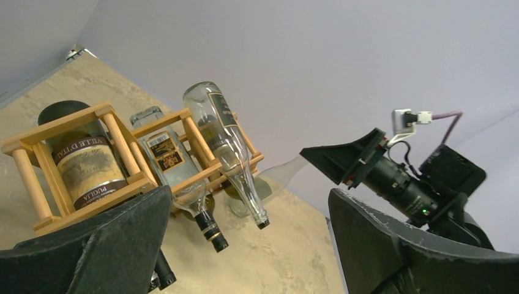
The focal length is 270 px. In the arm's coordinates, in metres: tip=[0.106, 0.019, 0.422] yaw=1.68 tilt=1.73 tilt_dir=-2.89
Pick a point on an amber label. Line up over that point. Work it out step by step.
Amber label: at (168, 158)
Going straight down, the gripper lands: below the image
Error right in the image ≈ 0.015 m
Error up in the image ≈ 0.276 m
Image right, in the arm's axes = (cos(yaw), sin(yaw)) = (cos(1.68), sin(1.68)) = (-0.109, 0.994)
Image up, in the arm's axes = (-sin(yaw), cos(yaw)) = (-0.994, -0.109)
Move = error right * image right + error up * image up = 0.015 * (-0.109, 0.994) + 0.276 * (-0.994, -0.109) = (-0.276, -0.015) m
New position = tip + move = (0.106, 0.019) + (-0.276, -0.015) = (-0.170, 0.004) m
Length of the move = sqrt((-0.276)^2 + (-0.015)^2) = 0.276 m
Lined up before moving (within 0.02 m)? 0.276 >= 0.02, so no
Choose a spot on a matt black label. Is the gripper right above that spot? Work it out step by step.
Matt black label: at (224, 113)
Going straight down, the gripper lands: below the image
Error right in the image ≈ 0.052 m
Error up in the image ≈ 0.362 m
Image right, in the arm's axes = (cos(yaw), sin(yaw)) = (cos(1.68), sin(1.68)) = (-0.109, 0.994)
Image up, in the arm's axes = (-sin(yaw), cos(yaw)) = (-0.994, -0.109)
Move = error right * image right + error up * image up = 0.052 * (-0.109, 0.994) + 0.362 * (-0.994, -0.109) = (-0.365, 0.012) m
New position = tip + move = (0.106, 0.019) + (-0.365, 0.012) = (-0.259, 0.031) m
Length of the move = sqrt((-0.365)^2 + 0.012^2) = 0.365 m
Lined up (within 0.02 m)? 0.365 >= 0.02, so no
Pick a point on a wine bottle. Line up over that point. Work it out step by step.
Wine bottle: at (89, 168)
Going straight down, the gripper lands: below the image
Error right in the image ≈ -0.078 m
Error up in the image ≈ 0.157 m
Image right, in the arm's axes = (cos(yaw), sin(yaw)) = (cos(1.68), sin(1.68)) = (-0.109, 0.994)
Image up, in the arm's axes = (-sin(yaw), cos(yaw)) = (-0.994, -0.109)
Move = error right * image right + error up * image up = -0.078 * (-0.109, 0.994) + 0.157 * (-0.994, -0.109) = (-0.148, -0.095) m
New position = tip + move = (0.106, 0.019) + (-0.148, -0.095) = (-0.042, -0.076) m
Length of the move = sqrt((-0.148)^2 + (-0.095)^2) = 0.176 m
Lined up before moving (within 0.02 m)? 0.176 >= 0.02, so no
